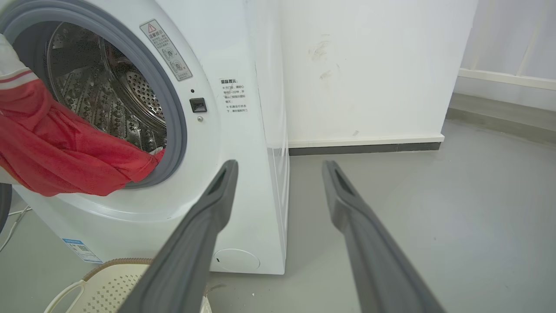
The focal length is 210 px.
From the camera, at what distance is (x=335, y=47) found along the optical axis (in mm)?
775

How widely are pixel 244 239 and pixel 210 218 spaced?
0.44m

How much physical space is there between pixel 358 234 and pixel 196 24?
28.5cm

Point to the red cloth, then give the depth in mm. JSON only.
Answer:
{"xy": [65, 152], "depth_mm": 316}

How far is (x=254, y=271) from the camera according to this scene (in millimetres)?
559

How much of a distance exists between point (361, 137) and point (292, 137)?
0.31 m

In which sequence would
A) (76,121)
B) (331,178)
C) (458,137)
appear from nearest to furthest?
(331,178), (76,121), (458,137)

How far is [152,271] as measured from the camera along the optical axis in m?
0.06

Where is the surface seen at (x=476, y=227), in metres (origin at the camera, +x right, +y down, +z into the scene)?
(0.608, 0.222, 0.626)

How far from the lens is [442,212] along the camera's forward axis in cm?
68.6

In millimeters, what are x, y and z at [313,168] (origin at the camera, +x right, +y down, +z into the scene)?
(167, 64, 967)

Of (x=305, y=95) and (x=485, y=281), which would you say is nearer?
(x=485, y=281)

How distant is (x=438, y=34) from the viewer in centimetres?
70.3

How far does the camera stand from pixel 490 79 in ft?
3.84

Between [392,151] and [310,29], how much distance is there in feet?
2.11

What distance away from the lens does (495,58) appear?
1117 mm

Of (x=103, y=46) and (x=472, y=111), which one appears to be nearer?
(x=103, y=46)

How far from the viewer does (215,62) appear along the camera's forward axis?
277 millimetres
